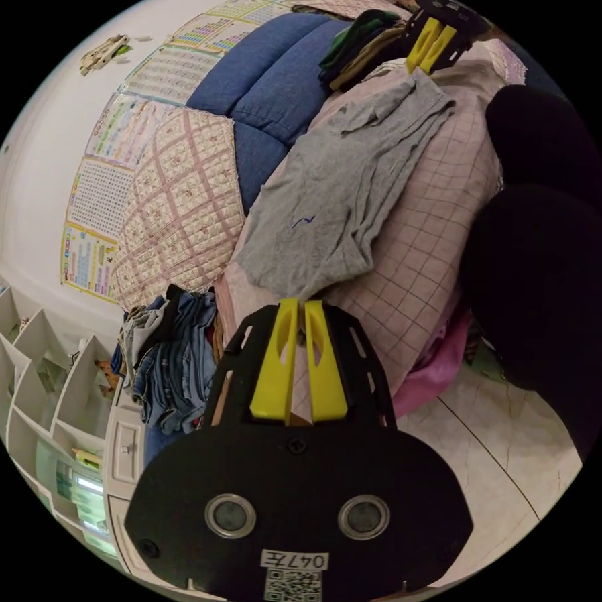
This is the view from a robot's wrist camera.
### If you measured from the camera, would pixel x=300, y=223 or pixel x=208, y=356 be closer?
Pixel x=300, y=223

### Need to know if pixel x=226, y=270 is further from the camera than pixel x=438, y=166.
Yep

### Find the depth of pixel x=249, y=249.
0.892m

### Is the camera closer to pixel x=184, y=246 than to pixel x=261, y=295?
Nope

